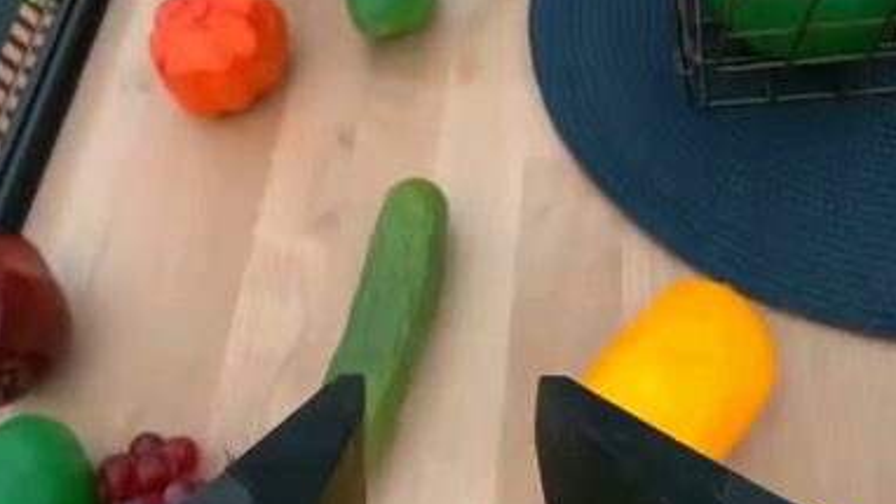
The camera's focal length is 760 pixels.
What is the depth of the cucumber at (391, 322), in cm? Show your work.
Actual size ≈ 3.7 cm
Opposite edges: (349, 309), (430, 335)
Apparent size = √((430 - 349)² + (335 - 309)²) = 85 px
Depth = focal length × actual size / apparent size = 760 × 3.7 / 85 = 33.1 cm
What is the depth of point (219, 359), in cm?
37.9
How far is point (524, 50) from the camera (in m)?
0.406
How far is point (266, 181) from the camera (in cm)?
41.9
